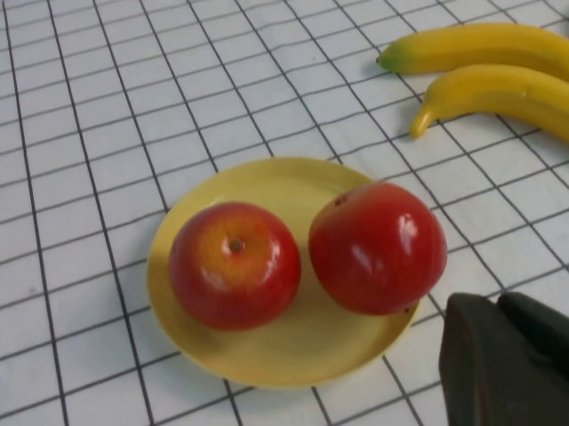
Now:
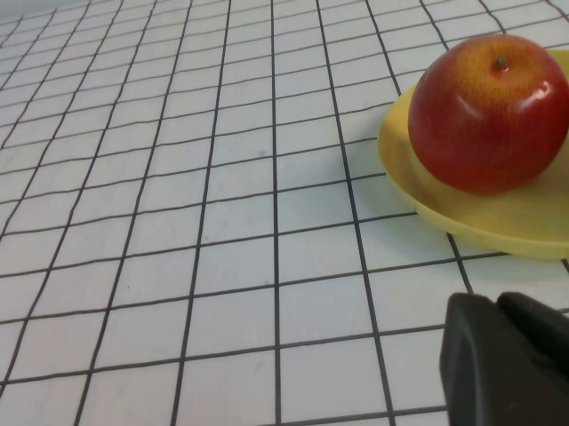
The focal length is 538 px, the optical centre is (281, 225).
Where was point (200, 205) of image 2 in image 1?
out of view
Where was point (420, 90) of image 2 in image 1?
[176, 259]
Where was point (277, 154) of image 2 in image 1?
[49, 290]
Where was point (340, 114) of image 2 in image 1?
[109, 230]
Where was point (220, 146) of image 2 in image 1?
out of view
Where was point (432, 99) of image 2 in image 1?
[187, 273]
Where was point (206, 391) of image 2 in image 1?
out of view
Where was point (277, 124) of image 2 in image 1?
[43, 248]
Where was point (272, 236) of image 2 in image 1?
[58, 398]
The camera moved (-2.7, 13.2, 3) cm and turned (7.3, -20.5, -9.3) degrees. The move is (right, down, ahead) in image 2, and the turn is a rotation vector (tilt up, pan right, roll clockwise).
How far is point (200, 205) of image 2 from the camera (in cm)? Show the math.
Same point in image 1: out of view, so can't triangulate
Depth ≈ 35.8 cm
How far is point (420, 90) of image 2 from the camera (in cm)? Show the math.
Same point in image 1: (176, 259)
Lens distortion: small
Corrected for the turn = (176, 259) rotated by (-7.3, 20.5, 9.3) degrees = (360, 327)
Disparity in y = 327 - 90 = 237 px
Pixels from centre = 327 - 225 = 102 px
Depth = (focal length * move down - pixels from centre * move ahead) / disparity = (538 * 13.2 - 102 * 3) / 237 = (7101.6 - 306) / 237 = 6795.6 / 237 = 28.7 cm
